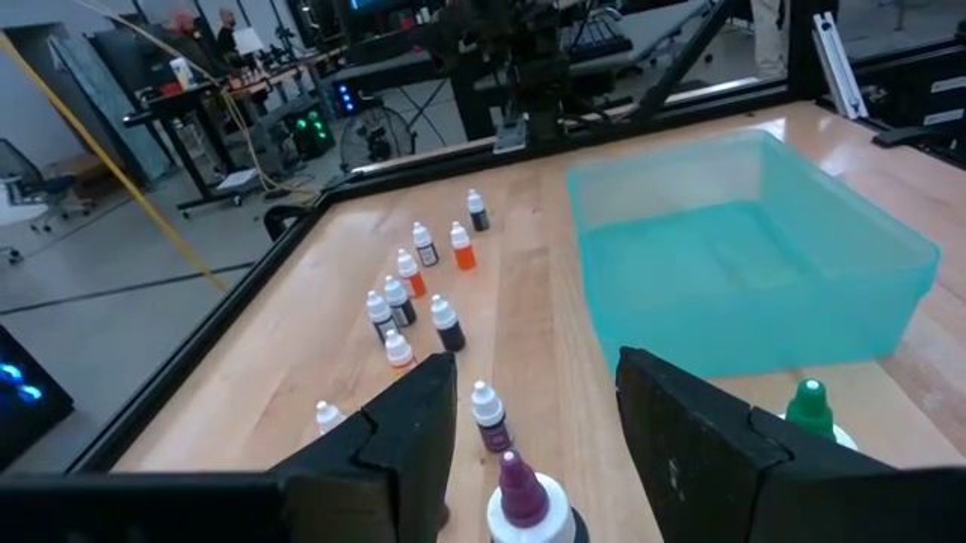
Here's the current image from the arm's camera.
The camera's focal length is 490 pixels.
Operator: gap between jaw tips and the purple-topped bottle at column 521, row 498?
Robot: 5.9 centimeters
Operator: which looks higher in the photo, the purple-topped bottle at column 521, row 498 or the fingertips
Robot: the fingertips
